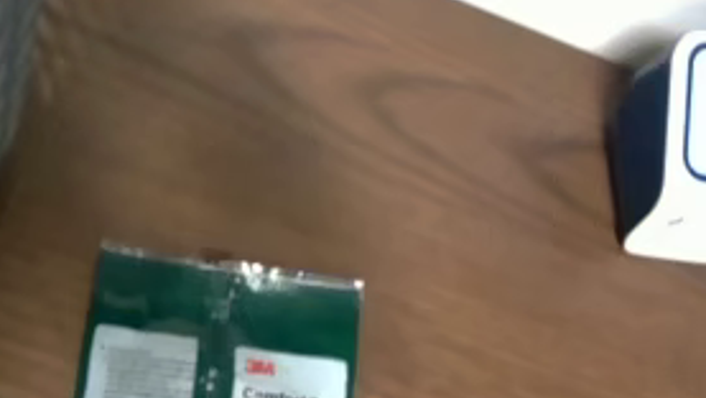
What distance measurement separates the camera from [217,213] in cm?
45.9

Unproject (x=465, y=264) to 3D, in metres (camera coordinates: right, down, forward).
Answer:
(0.066, 0.040, 0.498)

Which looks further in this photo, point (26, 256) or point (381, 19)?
point (381, 19)

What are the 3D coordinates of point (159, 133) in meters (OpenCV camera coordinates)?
(-0.110, -0.036, 0.469)

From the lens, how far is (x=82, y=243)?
0.42m

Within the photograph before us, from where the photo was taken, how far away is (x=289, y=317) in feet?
1.46

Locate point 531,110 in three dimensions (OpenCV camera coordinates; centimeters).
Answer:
(11.9, -5.7, 56.9)

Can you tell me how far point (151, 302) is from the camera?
42.3 cm

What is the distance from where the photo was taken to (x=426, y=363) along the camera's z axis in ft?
1.51

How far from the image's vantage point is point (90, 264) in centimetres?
42.2

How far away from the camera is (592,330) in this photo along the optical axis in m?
0.51

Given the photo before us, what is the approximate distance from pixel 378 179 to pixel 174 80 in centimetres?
13.4

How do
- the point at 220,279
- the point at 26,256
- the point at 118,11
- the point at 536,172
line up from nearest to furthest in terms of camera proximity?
the point at 26,256
the point at 220,279
the point at 118,11
the point at 536,172

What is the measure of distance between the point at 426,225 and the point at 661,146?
0.482ft

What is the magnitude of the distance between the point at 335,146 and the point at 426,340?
0.421 feet

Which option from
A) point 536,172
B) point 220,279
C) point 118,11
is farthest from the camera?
point 536,172

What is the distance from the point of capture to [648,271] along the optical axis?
0.54 meters

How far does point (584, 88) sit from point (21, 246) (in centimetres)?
39.0

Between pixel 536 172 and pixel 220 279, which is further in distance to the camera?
pixel 536 172

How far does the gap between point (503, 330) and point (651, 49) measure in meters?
0.24

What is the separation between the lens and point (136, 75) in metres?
0.48

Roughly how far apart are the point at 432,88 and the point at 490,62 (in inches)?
2.12

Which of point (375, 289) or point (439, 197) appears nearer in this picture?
point (375, 289)
